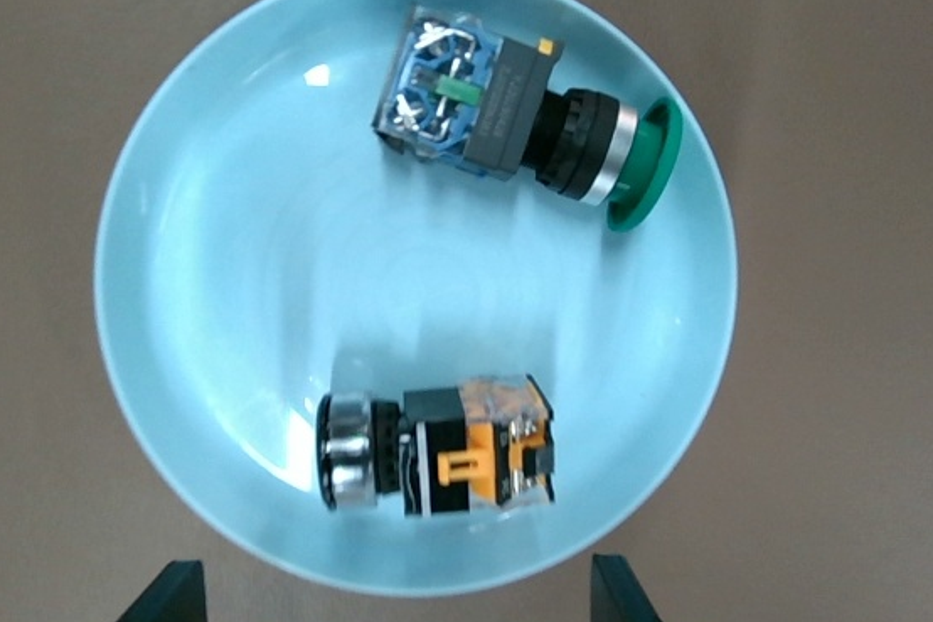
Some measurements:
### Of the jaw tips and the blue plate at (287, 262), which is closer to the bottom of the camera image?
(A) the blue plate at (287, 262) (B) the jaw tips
B

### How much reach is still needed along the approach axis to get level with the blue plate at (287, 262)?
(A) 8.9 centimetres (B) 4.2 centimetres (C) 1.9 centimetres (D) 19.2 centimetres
B

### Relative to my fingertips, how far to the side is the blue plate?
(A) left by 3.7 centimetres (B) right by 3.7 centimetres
A

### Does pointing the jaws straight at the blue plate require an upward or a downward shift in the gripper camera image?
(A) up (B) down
A

